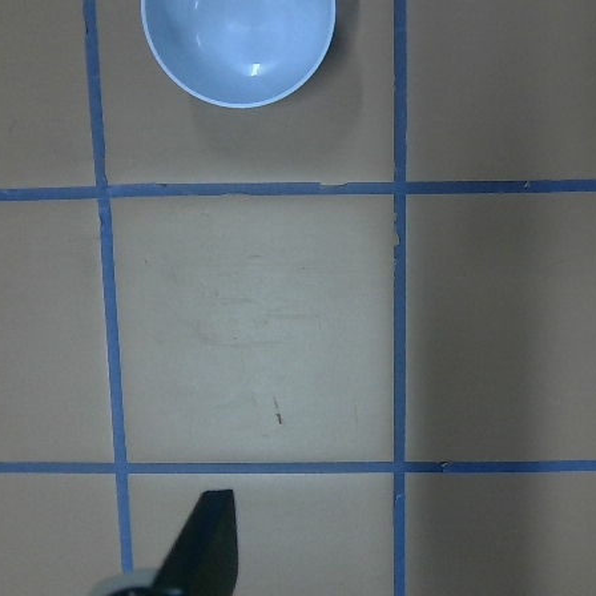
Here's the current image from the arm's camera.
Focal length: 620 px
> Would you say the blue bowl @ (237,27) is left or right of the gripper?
Horizontally, the blue bowl @ (237,27) is offset from the gripper to the left.
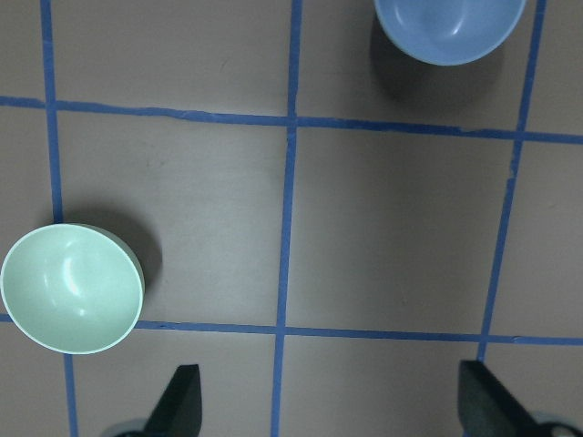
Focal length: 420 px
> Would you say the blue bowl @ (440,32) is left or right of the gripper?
Horizontally, the blue bowl @ (440,32) is offset from the gripper to the right.
